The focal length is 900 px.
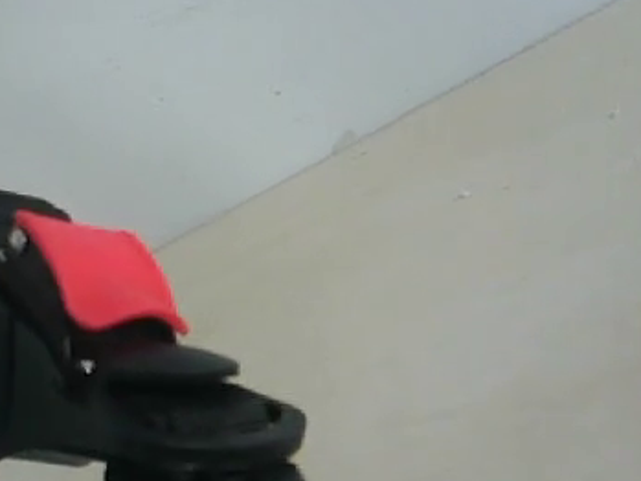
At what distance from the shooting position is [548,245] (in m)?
0.501

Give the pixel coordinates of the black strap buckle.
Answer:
[197, 417]

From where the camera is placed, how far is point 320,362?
1.795 feet

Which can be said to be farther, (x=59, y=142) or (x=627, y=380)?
(x=59, y=142)

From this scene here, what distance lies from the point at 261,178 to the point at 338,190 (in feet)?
0.199

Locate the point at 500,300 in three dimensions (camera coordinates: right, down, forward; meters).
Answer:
(0.097, 0.032, 0.498)

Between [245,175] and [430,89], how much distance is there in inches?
5.62

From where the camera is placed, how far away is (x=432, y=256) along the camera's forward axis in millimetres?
546

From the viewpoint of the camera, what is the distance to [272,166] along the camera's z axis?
650 millimetres

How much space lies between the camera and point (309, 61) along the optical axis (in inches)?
23.23

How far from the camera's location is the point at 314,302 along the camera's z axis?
58.1 cm

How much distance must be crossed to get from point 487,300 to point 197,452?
413mm

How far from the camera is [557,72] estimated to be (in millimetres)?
577

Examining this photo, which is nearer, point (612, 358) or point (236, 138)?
point (612, 358)

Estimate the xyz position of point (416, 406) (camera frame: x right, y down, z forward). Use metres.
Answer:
(0.051, 0.089, 0.487)

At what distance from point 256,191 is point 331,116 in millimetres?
84

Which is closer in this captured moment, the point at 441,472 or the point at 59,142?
the point at 441,472

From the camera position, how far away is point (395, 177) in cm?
60.8
